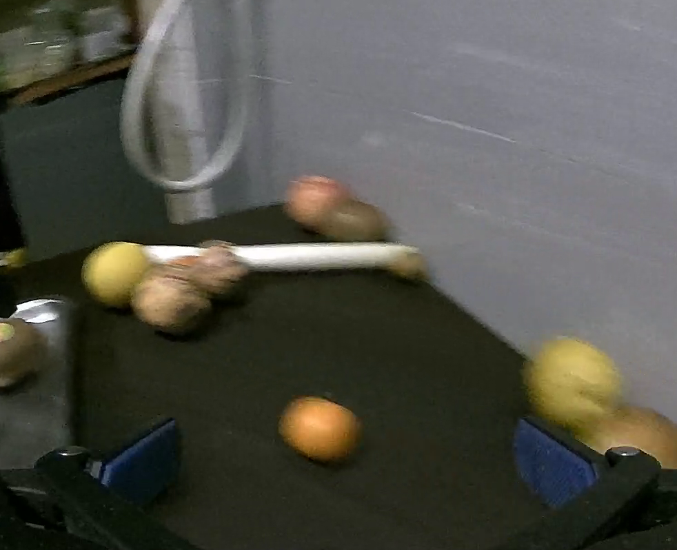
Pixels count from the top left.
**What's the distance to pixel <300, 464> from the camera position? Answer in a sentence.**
Seen from the camera, pixel <300, 464> lies at a depth of 276 mm.

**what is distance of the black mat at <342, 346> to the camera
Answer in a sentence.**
The z-distance from the camera to the black mat at <342, 346> is 373 mm.

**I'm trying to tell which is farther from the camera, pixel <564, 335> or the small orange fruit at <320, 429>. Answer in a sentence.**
Of pixel <564, 335> and the small orange fruit at <320, 429>, the camera is farther from pixel <564, 335>.

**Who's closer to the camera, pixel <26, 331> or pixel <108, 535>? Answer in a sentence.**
Of pixel <108, 535> and pixel <26, 331>, the one nearer the lens is pixel <108, 535>.

